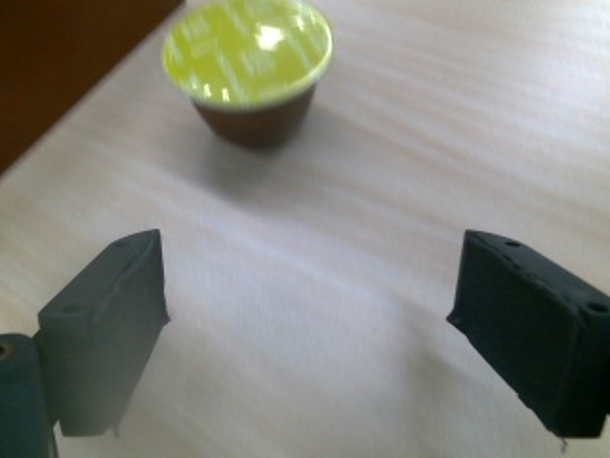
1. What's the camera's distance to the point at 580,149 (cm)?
I'd estimate 15.5 cm.
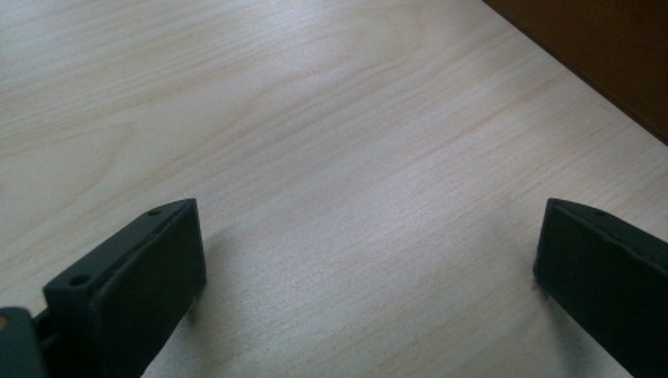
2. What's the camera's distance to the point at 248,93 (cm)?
I'd estimate 12.8 cm.
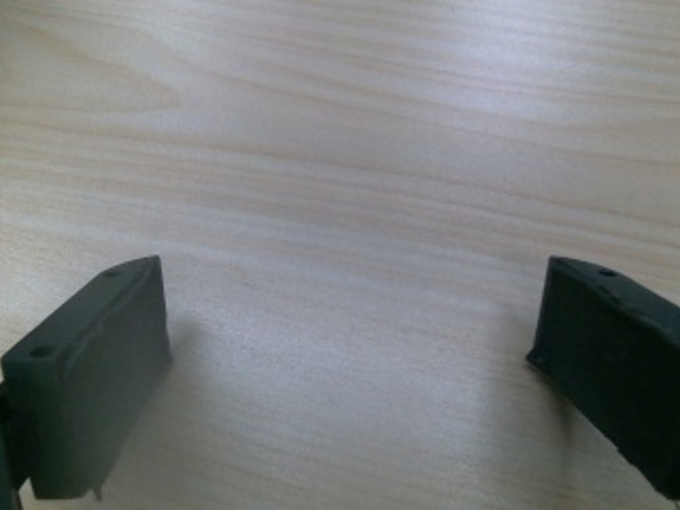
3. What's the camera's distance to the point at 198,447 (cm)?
I'd estimate 9.4 cm.
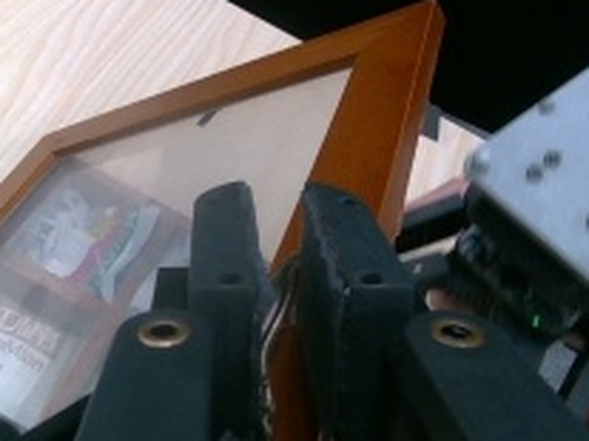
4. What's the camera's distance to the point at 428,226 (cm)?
I'd estimate 25.1 cm.
